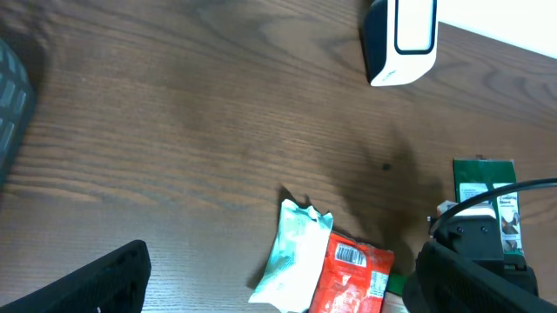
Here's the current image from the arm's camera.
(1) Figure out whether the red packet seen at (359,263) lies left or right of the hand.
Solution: right
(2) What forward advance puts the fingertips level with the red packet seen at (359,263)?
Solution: 195 millimetres
